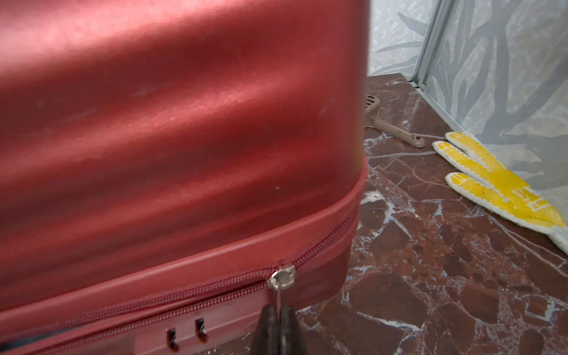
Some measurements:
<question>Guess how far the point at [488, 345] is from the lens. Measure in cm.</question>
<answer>about 21.7 centimeters</answer>
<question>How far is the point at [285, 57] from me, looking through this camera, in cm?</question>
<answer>about 5.8 centimeters</answer>
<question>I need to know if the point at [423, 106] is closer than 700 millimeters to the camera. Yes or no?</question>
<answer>yes</answer>
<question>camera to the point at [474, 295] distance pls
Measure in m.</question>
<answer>about 0.245 meters</answer>
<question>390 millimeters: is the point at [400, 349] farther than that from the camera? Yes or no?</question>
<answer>no</answer>
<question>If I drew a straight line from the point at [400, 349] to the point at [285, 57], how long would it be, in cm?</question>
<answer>about 26.1 centimeters</answer>
